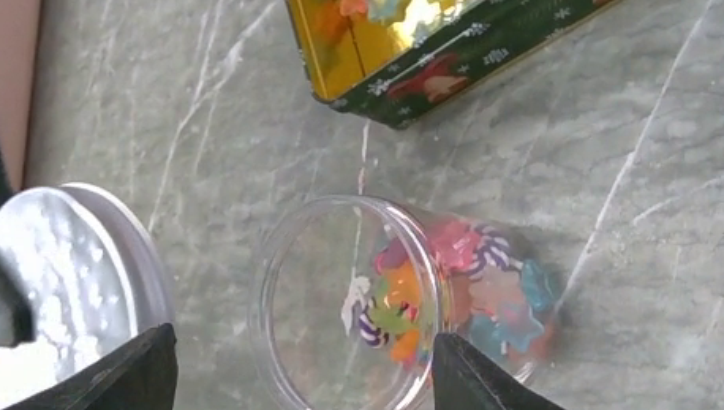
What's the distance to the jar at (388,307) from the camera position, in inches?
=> About 12.1 inches from the camera.
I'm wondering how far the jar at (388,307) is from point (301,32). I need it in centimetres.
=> About 13.4 centimetres.
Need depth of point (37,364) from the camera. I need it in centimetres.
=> Somewhere near 19.4 centimetres.
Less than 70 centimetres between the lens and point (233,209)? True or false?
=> true
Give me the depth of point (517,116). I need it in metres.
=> Close to 0.312 metres.
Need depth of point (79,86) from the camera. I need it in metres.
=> 0.555 metres, roughly.
